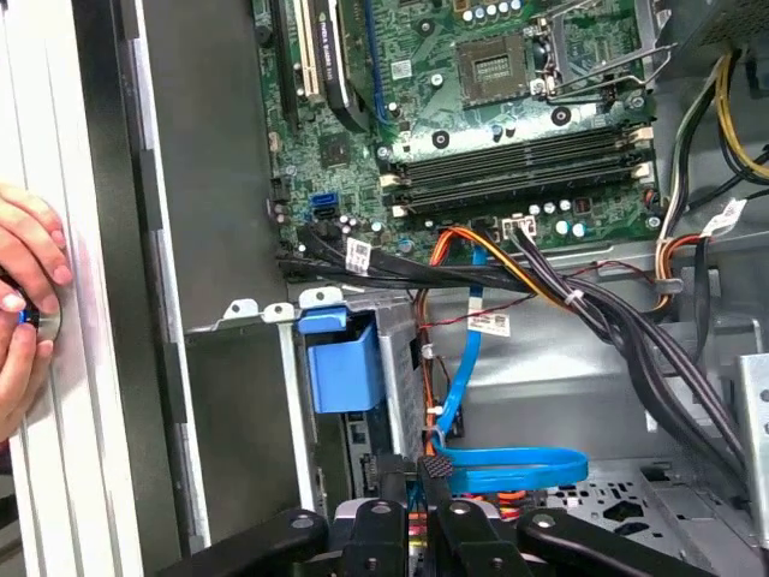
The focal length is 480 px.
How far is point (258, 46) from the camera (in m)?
0.339
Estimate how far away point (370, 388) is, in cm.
18.3
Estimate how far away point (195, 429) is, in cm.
18.6
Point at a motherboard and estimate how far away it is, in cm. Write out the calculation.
Location: (423, 117)
Edges: (268, 131), (651, 131)
Size in the image = 651 - 268 = 383 px
True size ~ 24.4 cm
Depth = focal length * true size / size in the image = 480 * 24.4 / 383 = 30.6 cm
